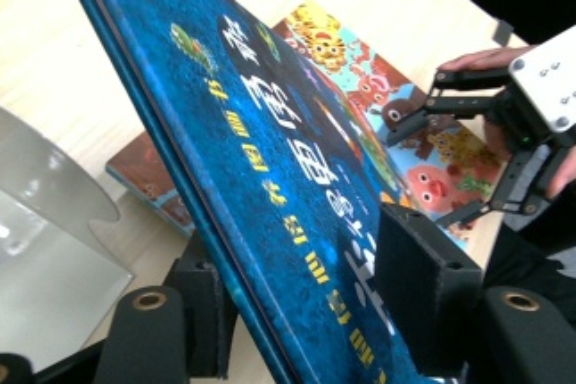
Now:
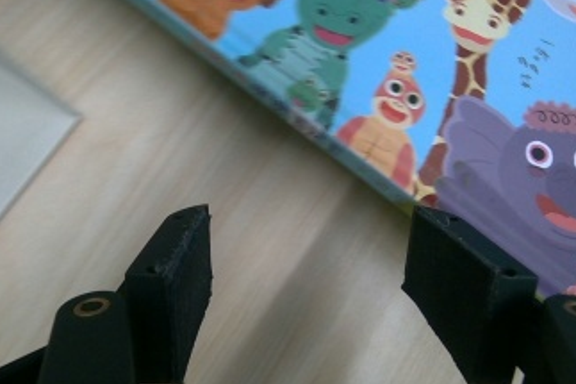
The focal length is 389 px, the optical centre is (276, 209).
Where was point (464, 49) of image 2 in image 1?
hidden
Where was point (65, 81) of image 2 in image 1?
[125, 253]
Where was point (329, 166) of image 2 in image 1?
hidden
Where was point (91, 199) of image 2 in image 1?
hidden
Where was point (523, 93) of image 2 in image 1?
hidden
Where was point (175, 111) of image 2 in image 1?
hidden
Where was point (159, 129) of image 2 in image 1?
hidden
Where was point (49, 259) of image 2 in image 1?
hidden
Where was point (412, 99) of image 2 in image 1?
hidden
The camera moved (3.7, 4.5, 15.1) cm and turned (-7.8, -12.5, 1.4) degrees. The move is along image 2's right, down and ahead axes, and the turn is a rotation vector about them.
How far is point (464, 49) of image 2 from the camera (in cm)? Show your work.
Match in image 1: hidden, so can't triangulate
Depth by eye ≈ 12.5 cm
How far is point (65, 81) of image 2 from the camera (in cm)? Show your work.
Match in image 1: (125, 253)
Lens distortion: small
Without the rotation = (125, 253) rotated by (7.8, 12.5, -1.4) degrees = (218, 201)
Parallax in x = 218 - 65 = 153 px
Pixels from centre = 218 - 276 = -58 px
Depth = (focal length * move right - pixels from centre * move ahead) / parallax = (389 * 3.7 - (-58) * 15.1) / 153 = (1439.3 - (-875.8)) / 153 = 2315.1 / 153 = 15.1 cm
